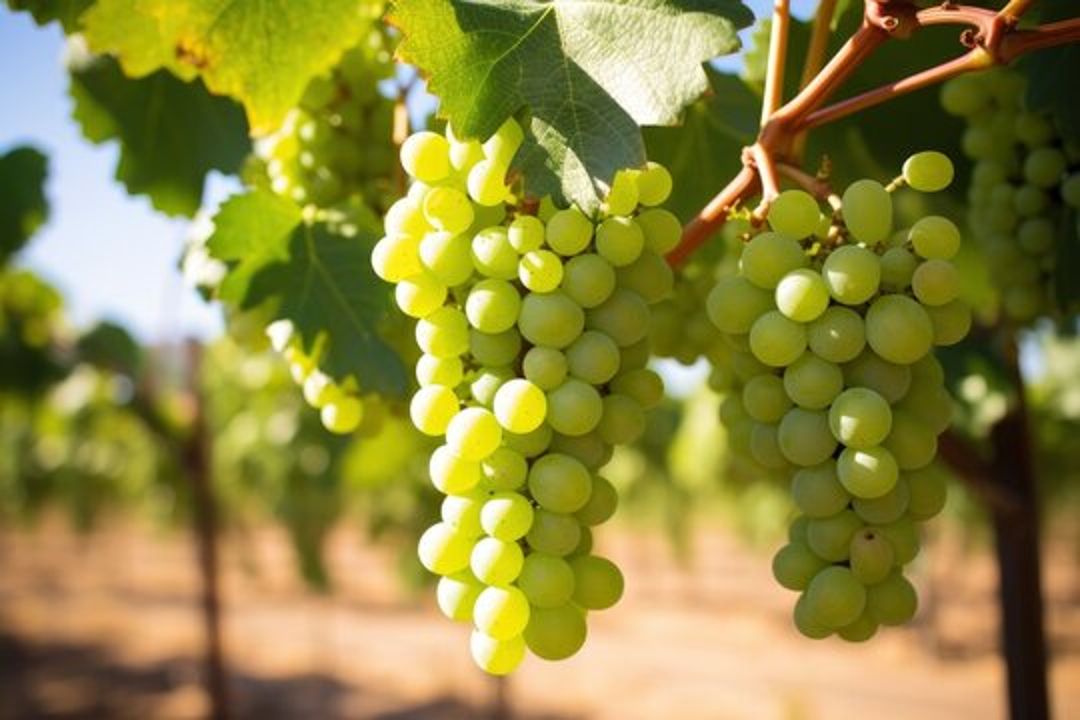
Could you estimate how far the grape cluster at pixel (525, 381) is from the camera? 406 mm
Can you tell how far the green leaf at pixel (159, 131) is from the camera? 608 mm
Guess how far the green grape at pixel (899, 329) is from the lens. 386 mm
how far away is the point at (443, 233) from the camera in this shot 425 mm
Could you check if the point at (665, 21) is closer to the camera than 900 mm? Yep
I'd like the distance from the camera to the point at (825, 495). 399 mm
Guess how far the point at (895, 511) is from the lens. 397 mm
